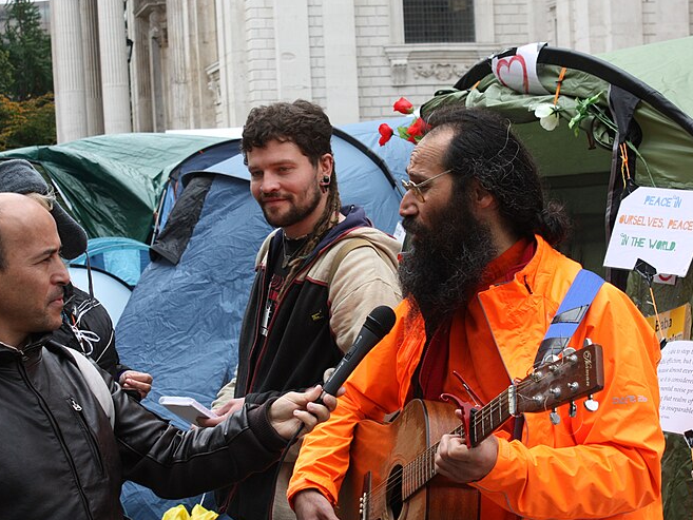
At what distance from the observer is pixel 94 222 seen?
1425 centimetres

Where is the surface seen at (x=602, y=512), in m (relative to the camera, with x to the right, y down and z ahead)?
(0.63, 0.62, 2.59)

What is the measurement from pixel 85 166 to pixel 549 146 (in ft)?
30.3

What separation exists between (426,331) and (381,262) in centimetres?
63

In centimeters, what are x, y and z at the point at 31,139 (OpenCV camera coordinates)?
(-1636, -624, 5418)

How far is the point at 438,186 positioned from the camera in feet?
10.4

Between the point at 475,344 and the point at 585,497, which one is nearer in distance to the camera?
the point at 585,497

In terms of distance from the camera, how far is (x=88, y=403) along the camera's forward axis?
288 centimetres

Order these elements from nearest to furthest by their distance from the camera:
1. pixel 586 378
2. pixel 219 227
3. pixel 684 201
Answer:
1. pixel 586 378
2. pixel 684 201
3. pixel 219 227

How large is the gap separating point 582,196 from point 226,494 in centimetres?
366

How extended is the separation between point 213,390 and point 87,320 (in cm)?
273

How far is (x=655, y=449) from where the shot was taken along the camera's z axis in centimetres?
263

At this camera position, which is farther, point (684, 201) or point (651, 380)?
point (684, 201)

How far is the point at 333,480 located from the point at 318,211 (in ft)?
3.60

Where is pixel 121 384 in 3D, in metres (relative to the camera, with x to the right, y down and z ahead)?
(-0.86, 0.48, 4.02)

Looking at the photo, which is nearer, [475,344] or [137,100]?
[475,344]

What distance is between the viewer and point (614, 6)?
76.8ft

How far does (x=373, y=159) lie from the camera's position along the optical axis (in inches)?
370

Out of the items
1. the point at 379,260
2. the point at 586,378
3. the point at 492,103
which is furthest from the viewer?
the point at 492,103

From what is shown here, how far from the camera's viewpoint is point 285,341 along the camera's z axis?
3.85 meters

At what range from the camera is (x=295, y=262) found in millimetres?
3963

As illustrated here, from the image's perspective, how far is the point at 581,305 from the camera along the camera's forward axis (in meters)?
2.77

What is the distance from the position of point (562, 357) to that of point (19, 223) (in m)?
1.44
